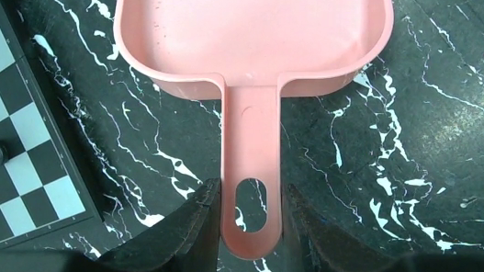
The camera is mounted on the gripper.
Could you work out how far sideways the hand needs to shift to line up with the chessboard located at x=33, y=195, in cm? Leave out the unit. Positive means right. -21.1
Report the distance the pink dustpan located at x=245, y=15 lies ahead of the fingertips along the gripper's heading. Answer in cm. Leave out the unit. 7.3
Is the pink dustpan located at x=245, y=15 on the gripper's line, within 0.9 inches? Nope.
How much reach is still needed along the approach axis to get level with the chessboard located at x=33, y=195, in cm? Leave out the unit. 10.1
